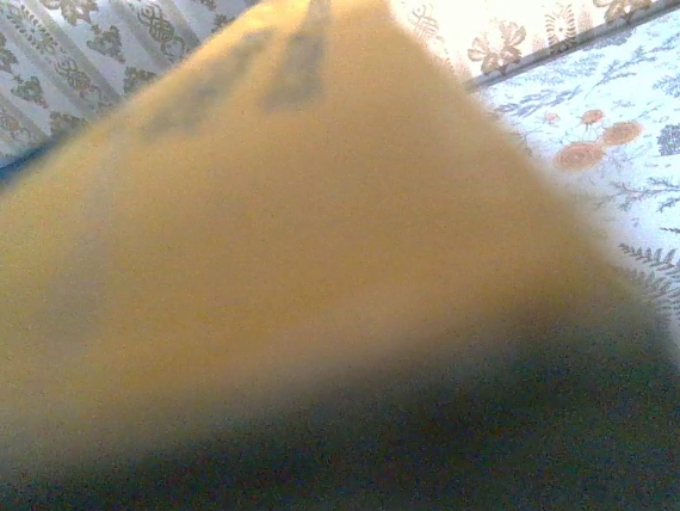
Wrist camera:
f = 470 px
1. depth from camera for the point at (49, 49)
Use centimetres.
57.8 centimetres
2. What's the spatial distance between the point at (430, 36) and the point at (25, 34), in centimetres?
48.8 centimetres
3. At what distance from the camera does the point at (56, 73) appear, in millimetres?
600 millimetres
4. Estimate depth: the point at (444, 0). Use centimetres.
52.6 centimetres
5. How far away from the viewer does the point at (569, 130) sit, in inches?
17.4 inches
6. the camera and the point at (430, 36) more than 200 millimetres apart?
yes
